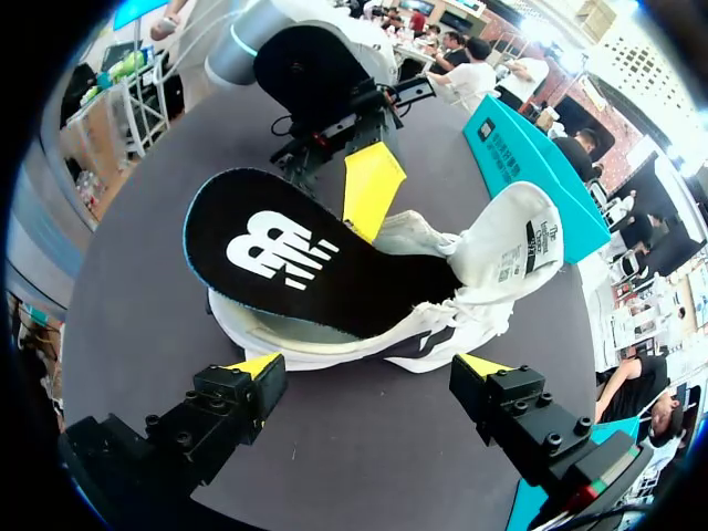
Of the spot at pixel <253, 103> and the tongue at <530, 237>, which is a longer way from the camera?

the spot at pixel <253, 103>

Seen from the camera, which is farther off, the spot at pixel <254, 385> or the spot at pixel <548, 324>?

the spot at pixel <548, 324>

Looking at this photo, what's the depth of the spot at pixel <537, 247>?

10.3 cm

Compute the depth of the spot at pixel <436, 102> in camera coordinates.

58.5 cm

Is the spot at pixel <340, 188> farther from the camera than the spot at pixel <499, 379>? True or false?

true

need distance the tongue at <530, 237> to the spot at pixel <436, 102>

72.3 cm

